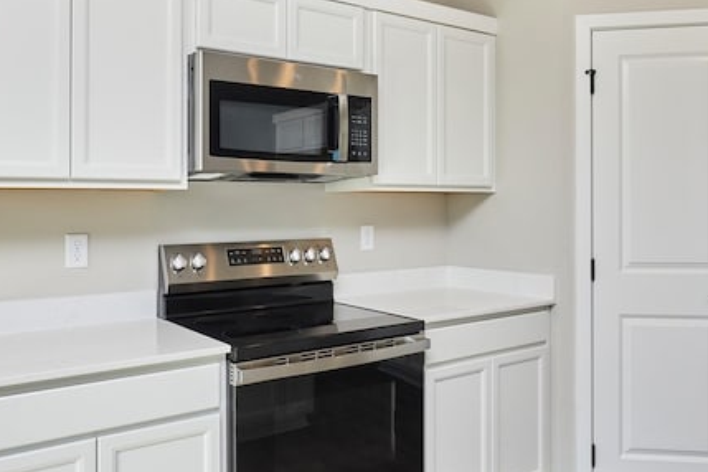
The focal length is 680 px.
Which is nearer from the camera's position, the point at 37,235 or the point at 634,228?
the point at 37,235

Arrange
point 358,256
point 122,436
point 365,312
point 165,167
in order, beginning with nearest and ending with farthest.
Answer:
point 122,436, point 165,167, point 365,312, point 358,256

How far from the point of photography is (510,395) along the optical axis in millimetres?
2885

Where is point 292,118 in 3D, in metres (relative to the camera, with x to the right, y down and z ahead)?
(-0.23, -0.44, 2.47)

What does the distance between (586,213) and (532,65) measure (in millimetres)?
719

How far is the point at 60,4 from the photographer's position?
1.98 meters

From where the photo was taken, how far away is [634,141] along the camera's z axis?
9.64ft

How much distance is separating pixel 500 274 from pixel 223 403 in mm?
1640

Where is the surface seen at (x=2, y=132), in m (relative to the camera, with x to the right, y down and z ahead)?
(-1.02, -0.30, 1.91)

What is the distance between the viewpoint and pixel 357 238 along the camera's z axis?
3139mm

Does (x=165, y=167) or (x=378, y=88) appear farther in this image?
(x=378, y=88)

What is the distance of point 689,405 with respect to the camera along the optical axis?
294cm

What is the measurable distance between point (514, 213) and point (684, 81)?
0.90 meters

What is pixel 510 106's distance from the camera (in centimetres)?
318

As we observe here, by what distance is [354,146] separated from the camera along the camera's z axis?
2621 millimetres

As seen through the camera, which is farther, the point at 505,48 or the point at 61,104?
the point at 505,48

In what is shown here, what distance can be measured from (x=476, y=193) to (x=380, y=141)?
75 centimetres

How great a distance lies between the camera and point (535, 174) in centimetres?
309

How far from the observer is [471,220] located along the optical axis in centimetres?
337

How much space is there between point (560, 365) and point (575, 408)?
188mm

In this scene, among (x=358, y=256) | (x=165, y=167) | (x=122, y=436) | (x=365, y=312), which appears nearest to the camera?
(x=122, y=436)

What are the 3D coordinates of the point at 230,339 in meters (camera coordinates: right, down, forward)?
(-0.39, 0.32, 2.12)

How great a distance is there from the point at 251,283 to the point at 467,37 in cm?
150
